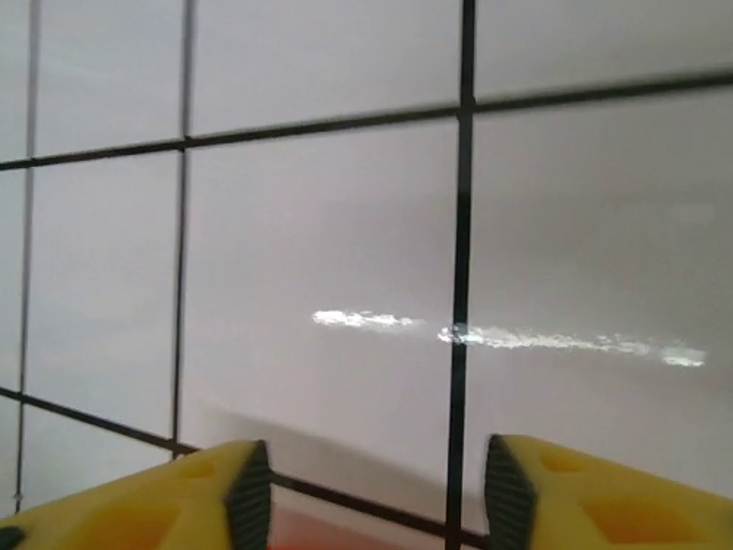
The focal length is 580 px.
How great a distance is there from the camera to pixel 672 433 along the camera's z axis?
11.3cm

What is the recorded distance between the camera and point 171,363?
0.19 metres

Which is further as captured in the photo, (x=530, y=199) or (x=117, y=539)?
(x=530, y=199)

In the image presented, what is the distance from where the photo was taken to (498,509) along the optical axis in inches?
3.37

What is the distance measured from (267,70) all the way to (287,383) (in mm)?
92

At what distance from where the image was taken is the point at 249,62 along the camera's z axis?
173 millimetres

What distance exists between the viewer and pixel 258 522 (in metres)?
0.09

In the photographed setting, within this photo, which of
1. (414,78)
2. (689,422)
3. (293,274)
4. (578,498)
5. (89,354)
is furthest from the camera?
(89,354)

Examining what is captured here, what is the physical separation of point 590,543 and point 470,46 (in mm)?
111

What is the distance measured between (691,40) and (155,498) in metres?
0.12

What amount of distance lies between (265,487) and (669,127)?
0.10 metres

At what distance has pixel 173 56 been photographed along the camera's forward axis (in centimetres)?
19.2

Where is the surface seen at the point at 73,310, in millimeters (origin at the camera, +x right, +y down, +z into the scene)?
(-114, 14, 225)

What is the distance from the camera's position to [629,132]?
0.12 metres

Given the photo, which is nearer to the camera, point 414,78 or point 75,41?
point 414,78

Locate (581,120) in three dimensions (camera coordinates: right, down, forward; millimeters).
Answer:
(46, -33, 121)

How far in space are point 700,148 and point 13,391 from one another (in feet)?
0.88

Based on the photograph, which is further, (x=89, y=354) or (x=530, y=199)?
(x=89, y=354)

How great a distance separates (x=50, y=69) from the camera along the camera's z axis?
0.23 m

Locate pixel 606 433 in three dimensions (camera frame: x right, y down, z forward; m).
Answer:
(0.049, 0.033, 0.120)

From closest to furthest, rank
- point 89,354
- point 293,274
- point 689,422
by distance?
point 689,422 → point 293,274 → point 89,354

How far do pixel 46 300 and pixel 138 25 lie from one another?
116 mm

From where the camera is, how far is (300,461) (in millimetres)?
163
